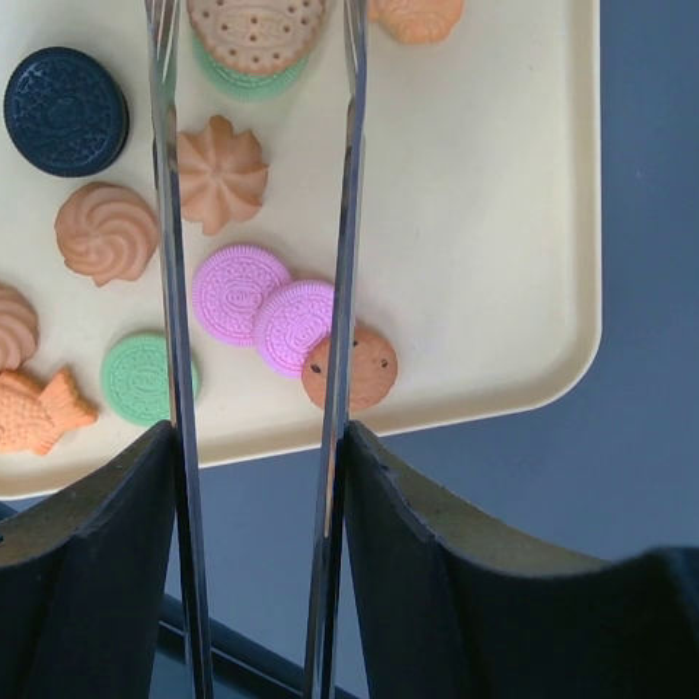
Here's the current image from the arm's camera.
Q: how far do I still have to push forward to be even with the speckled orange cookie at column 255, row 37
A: 133mm
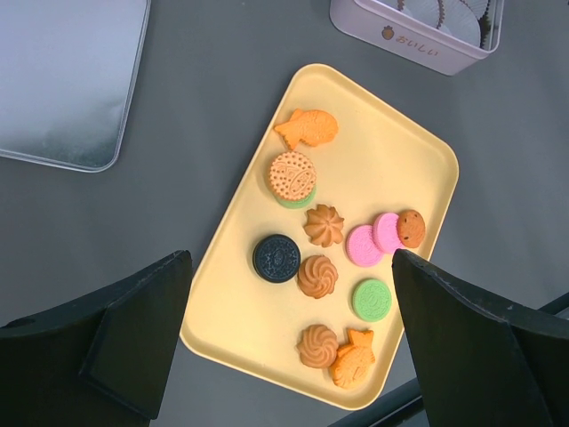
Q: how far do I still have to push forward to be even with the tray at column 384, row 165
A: 205mm
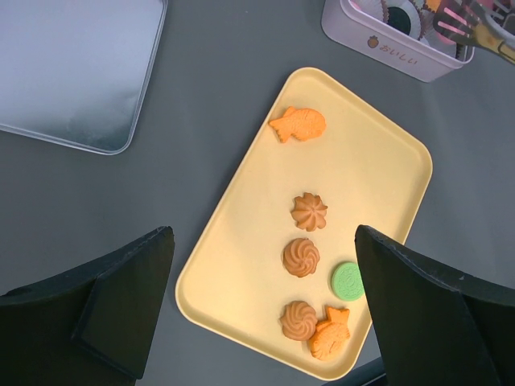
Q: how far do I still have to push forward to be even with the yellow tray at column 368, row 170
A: 188mm
